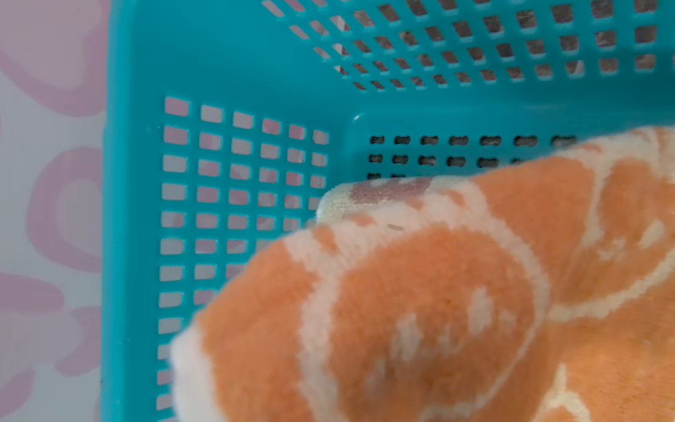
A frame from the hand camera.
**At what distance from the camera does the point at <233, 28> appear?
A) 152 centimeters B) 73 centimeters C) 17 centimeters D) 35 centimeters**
C

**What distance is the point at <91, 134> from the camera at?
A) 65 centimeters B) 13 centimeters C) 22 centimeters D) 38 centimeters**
C

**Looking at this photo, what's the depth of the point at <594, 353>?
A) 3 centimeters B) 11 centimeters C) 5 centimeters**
B

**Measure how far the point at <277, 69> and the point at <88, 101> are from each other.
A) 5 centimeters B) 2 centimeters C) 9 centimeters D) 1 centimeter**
C

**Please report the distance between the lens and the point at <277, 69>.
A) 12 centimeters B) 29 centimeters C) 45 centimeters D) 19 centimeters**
D

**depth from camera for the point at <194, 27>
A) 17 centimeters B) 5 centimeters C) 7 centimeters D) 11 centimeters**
A

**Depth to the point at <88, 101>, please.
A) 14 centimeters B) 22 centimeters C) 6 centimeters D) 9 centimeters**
B

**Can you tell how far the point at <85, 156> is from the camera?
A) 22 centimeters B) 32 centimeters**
A

